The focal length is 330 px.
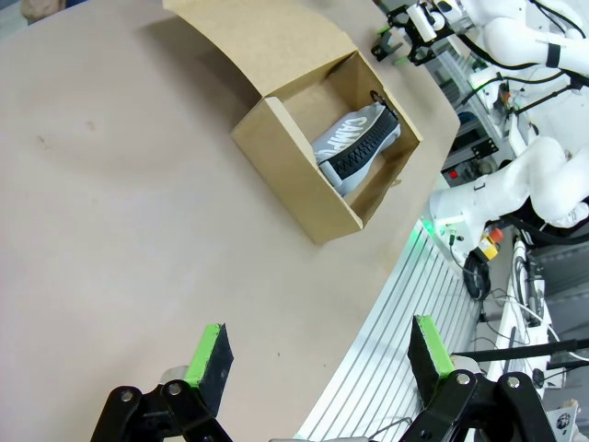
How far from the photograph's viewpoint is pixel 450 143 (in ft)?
2.48

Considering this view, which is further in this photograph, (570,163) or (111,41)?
(570,163)

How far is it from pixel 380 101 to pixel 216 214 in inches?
11.63

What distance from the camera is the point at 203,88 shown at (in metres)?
0.40

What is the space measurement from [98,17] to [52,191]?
9.81 inches

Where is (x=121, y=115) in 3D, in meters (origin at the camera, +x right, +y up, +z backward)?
(-0.193, 0.123, -0.324)

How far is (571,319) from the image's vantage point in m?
2.34

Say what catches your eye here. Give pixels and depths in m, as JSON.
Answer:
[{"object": "pouch", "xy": [354, 148], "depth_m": 0.372}, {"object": "box", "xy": [294, 169], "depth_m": 0.371}]

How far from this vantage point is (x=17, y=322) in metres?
0.22

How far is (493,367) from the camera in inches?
28.07

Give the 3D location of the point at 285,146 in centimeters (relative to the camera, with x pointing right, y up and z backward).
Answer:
(-1.0, 8.6, -35.7)

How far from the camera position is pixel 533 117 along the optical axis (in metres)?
2.48

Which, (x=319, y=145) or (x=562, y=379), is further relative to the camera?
(x=562, y=379)

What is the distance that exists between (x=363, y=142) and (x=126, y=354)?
13.52 inches

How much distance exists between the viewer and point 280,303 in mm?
383

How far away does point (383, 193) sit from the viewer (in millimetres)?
433

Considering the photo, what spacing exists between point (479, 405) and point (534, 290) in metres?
1.20

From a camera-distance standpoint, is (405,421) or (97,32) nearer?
(97,32)
